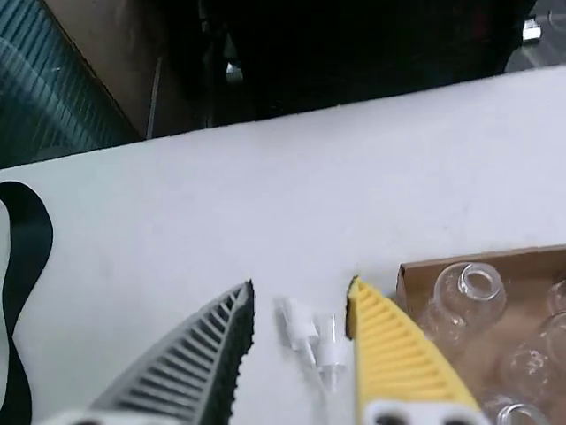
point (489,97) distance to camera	15.2 in
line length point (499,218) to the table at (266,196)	7.7 in
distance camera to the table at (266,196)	14.2 in
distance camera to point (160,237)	13.9 in
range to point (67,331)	12.8 in
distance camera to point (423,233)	13.0 in
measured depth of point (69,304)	13.2 in
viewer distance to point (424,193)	13.6 in
